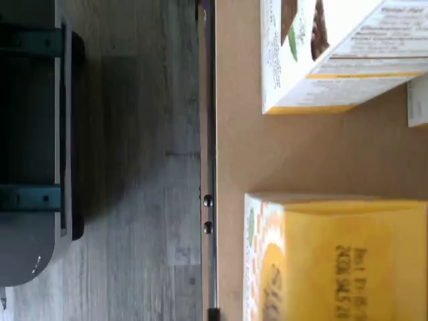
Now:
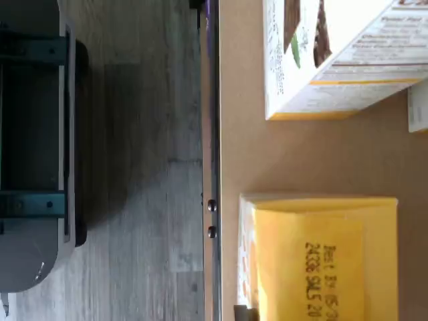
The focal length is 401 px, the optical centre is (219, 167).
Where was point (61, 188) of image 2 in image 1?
[57, 182]
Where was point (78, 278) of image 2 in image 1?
[76, 272]
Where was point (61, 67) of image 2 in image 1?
[57, 59]
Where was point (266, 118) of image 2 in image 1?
[263, 112]
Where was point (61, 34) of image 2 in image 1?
[56, 25]
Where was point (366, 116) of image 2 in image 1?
[364, 111]
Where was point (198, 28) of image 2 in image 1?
[196, 19]
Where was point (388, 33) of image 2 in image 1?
[388, 24]
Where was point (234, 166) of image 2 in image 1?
[230, 161]
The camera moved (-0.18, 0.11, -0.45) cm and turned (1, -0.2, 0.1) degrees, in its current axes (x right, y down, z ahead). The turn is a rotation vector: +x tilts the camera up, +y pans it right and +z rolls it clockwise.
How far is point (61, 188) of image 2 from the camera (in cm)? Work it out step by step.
Same point in image 1: (57, 182)
Lens distortion: small
With the camera's turn undone = (57, 182) rotated by (-1, 0.2, -0.1) degrees = (59, 189)
Shift in x = 59 - 61 = -2 px, too small to triangulate
Estimated depth ≈ 64.6 cm
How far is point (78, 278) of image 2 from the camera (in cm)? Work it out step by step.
Same point in image 1: (76, 272)
Lens distortion: small
With the camera's turn undone = (76, 272) rotated by (-1, 0.2, -0.1) degrees = (77, 280)
Shift in y = 280 - 278 = 2 px, too small to triangulate
Estimated depth ≈ 95.4 cm
